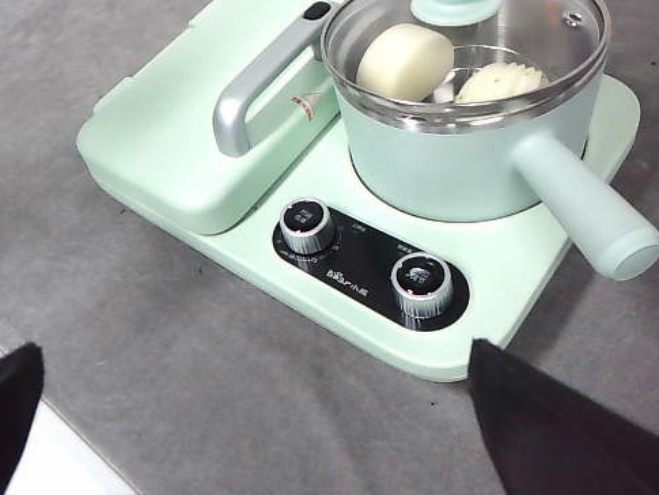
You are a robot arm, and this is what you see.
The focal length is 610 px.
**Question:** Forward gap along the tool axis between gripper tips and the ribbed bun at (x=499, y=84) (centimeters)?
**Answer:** about 25.8 cm

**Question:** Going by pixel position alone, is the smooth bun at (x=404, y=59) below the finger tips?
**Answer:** no

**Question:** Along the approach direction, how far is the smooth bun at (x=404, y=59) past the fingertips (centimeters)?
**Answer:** about 29.9 cm

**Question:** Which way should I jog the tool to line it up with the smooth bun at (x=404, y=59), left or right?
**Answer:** right

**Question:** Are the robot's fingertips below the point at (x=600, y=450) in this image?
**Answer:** no

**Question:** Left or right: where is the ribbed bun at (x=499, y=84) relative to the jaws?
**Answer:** right

